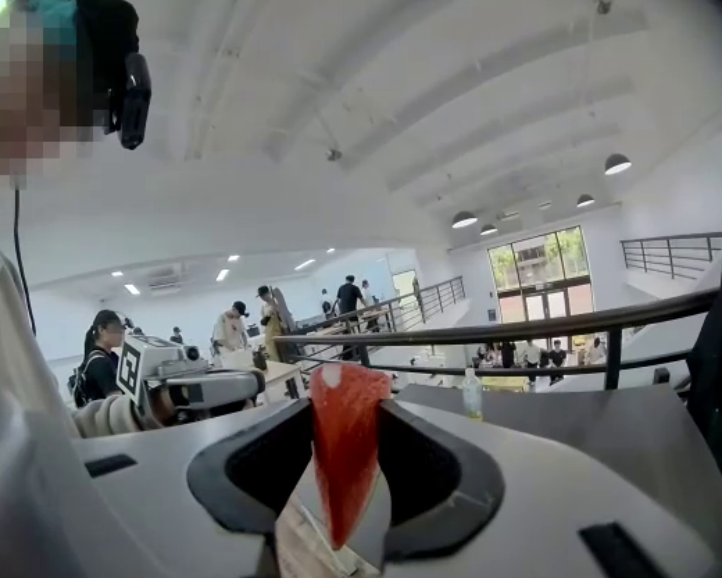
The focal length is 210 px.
Input: From the camera, how far is pixel 469,129? No need to be exact.
Output: ~10 ft
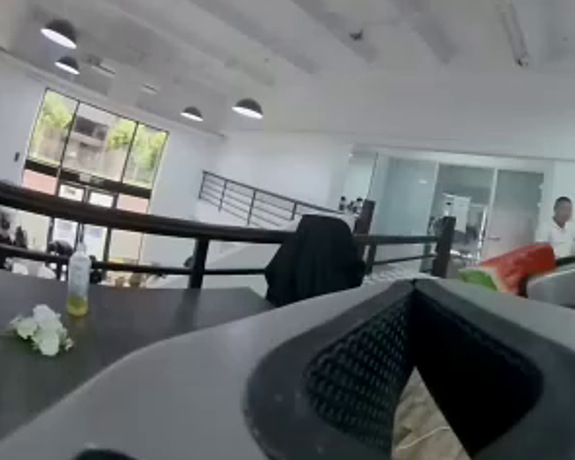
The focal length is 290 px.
Input: From the camera, how far is pixel 375,59? No need to be exact.
Output: ~14 ft
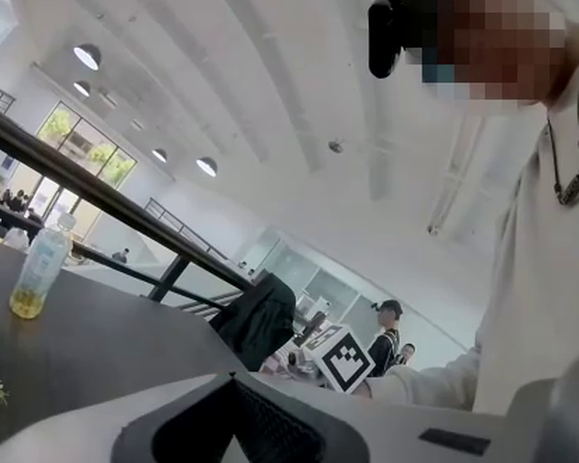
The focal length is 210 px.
Input: From the camera, how far is pixel 370,293? No need to be exact.
Output: ~15 ft
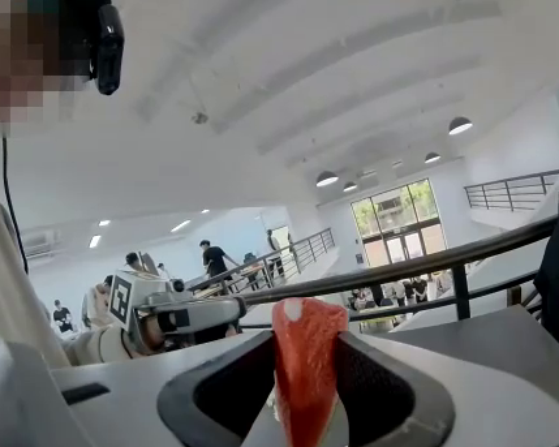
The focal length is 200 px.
Input: From the camera, how far is pixel 383,116? No need to be exact.
Output: ~14 ft
